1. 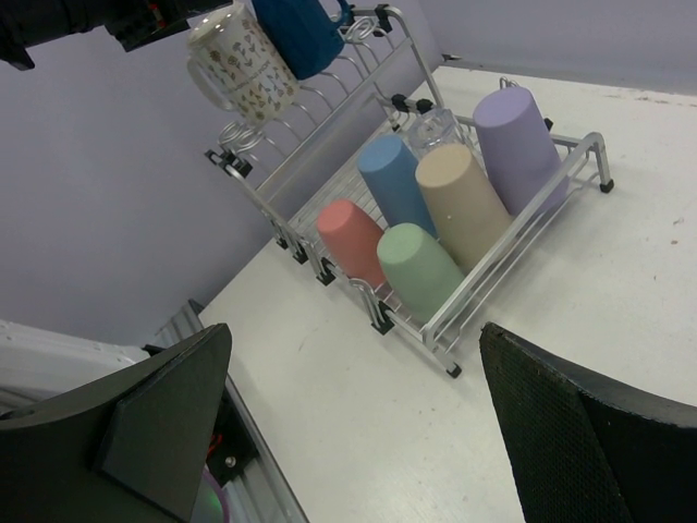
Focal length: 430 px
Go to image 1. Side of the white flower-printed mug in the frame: left.
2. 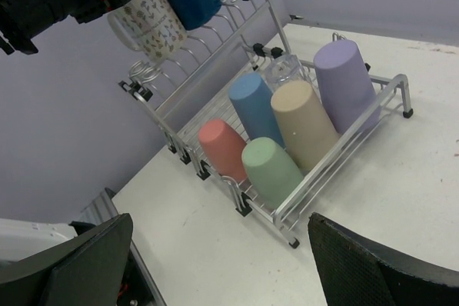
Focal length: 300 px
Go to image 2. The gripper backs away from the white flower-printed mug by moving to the right.
